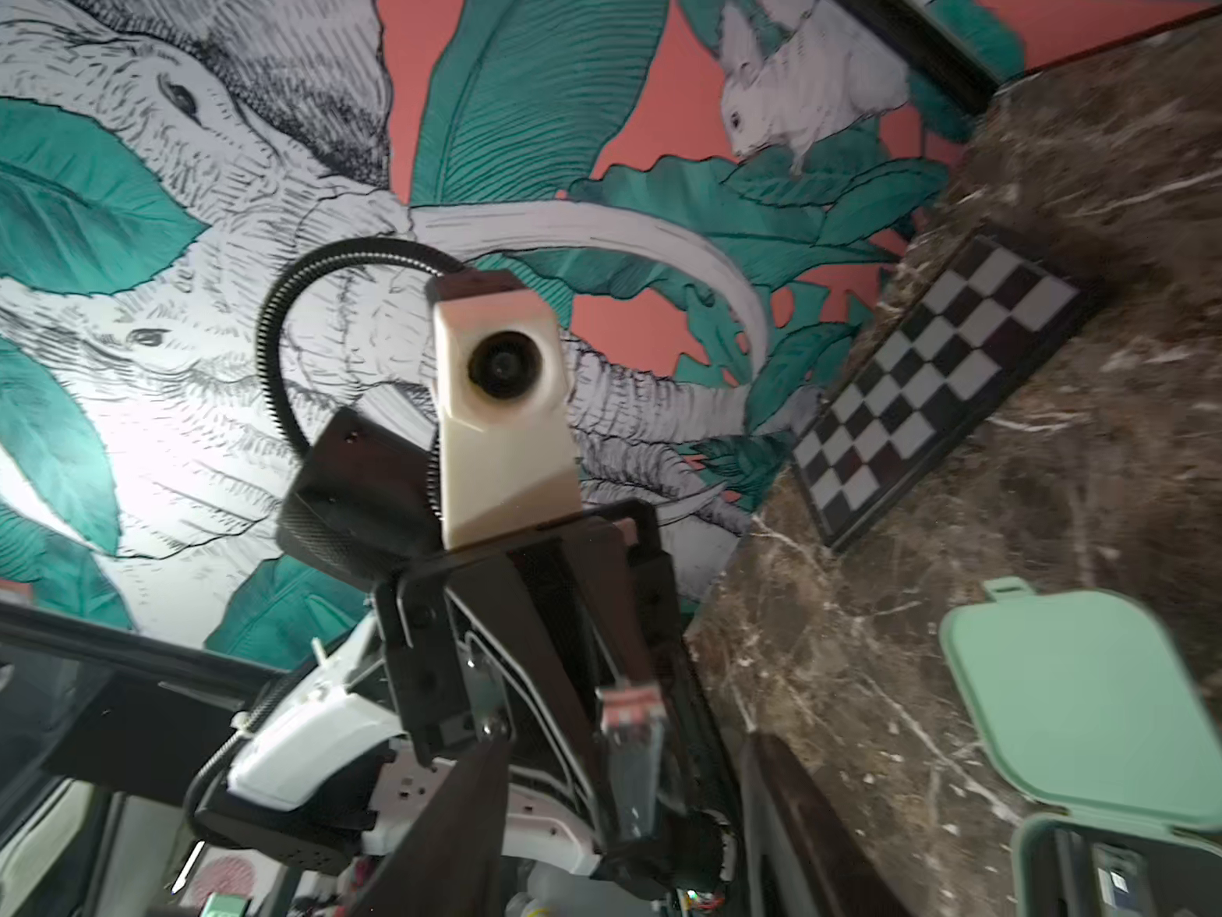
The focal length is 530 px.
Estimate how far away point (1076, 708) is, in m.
0.281
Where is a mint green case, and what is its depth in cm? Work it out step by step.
Position in the image: (1074, 681)
Edge pixels: (1013, 784), (1213, 727)
Size in pixels = √((1213 − 1013)² + (784 − 727)²) = 208 px
Real size ≈ 10.6 cm
Depth = focal length × real size / size in pixels = 530 × 10.6 / 208 = 27.0 cm
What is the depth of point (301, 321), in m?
0.580
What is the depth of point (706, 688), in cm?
65.0
